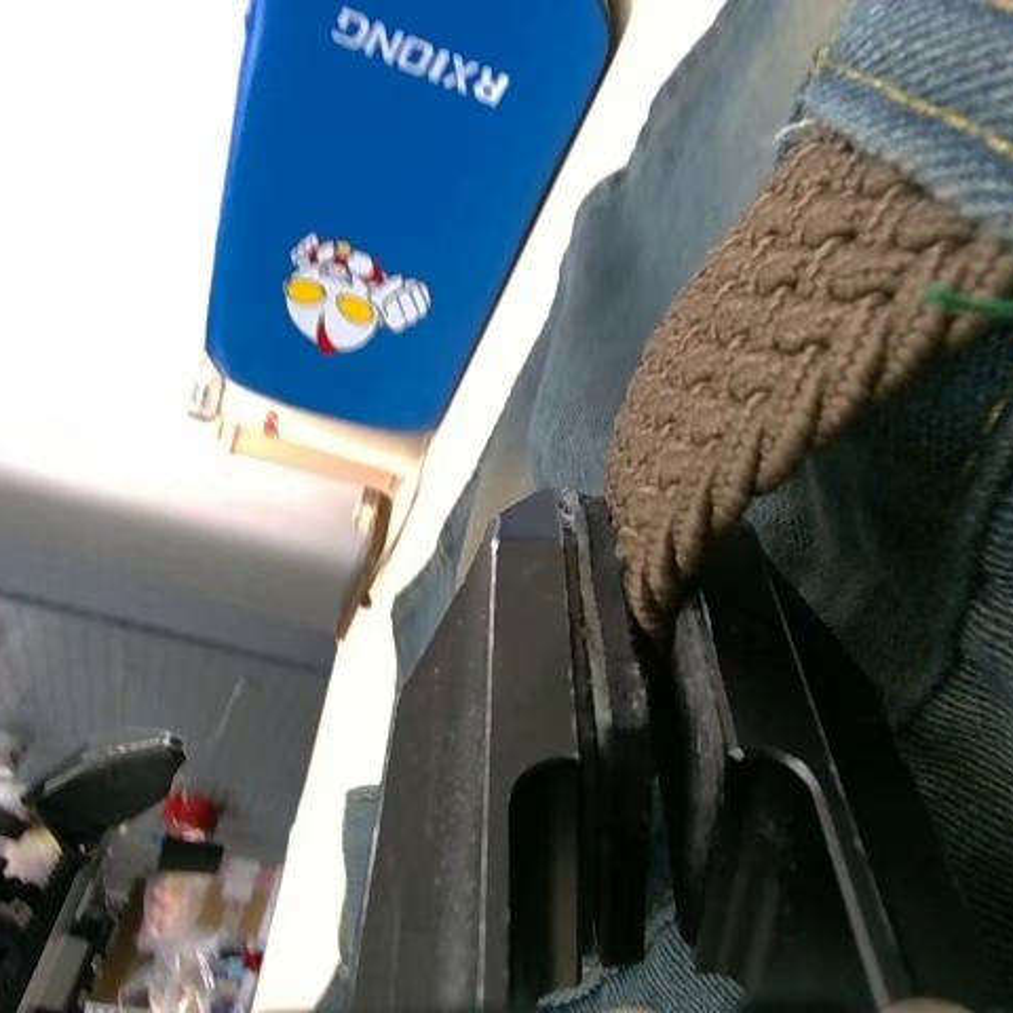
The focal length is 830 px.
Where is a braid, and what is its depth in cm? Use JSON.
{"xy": [781, 368], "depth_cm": 6.1}
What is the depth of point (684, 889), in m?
0.063
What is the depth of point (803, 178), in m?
0.067
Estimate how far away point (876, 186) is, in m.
0.061
